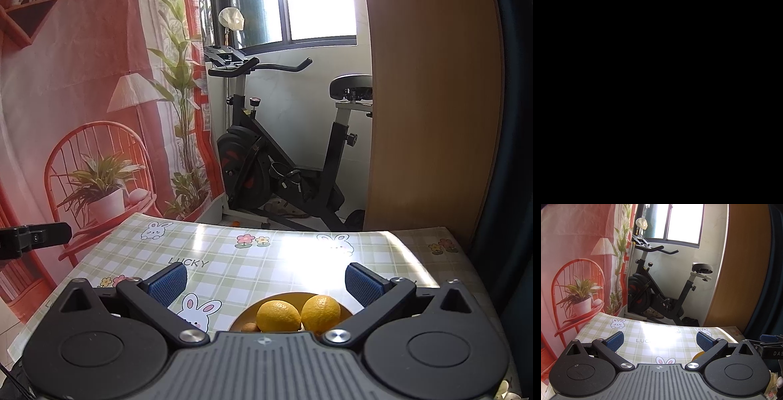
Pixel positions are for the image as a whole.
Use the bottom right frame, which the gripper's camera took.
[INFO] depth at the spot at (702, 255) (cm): 112.1
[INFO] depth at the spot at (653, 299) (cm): 128.0
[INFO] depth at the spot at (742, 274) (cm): 52.7
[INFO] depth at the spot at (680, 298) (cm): 111.3
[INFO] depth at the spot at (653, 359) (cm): 38.0
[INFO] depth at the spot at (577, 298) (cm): 51.3
